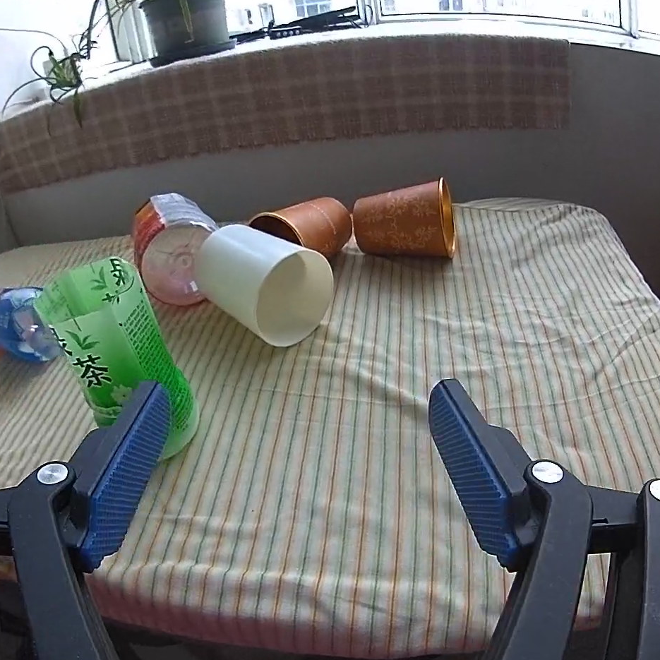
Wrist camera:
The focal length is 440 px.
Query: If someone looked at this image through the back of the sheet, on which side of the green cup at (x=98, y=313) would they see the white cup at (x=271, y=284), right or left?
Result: left
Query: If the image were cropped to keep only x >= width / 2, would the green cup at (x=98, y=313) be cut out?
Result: yes
